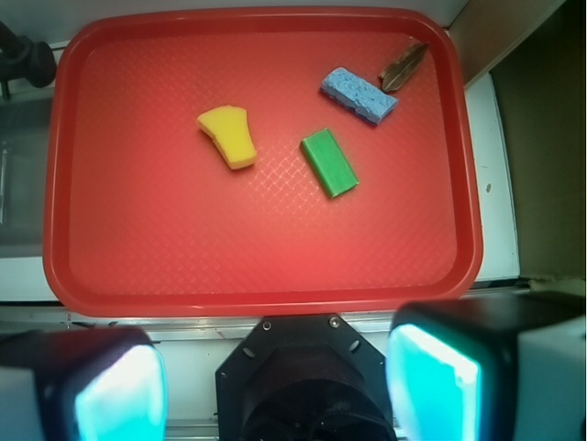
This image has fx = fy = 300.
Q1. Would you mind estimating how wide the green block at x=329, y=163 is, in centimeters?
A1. 3.2 cm

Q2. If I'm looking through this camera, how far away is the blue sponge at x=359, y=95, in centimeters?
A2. 29.6 cm

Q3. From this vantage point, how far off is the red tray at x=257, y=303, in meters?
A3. 0.271 m

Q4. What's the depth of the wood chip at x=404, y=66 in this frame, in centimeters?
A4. 30.7 cm

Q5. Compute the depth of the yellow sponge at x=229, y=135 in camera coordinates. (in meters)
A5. 0.289 m

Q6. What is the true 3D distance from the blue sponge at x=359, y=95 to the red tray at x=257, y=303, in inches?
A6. 8.8 in

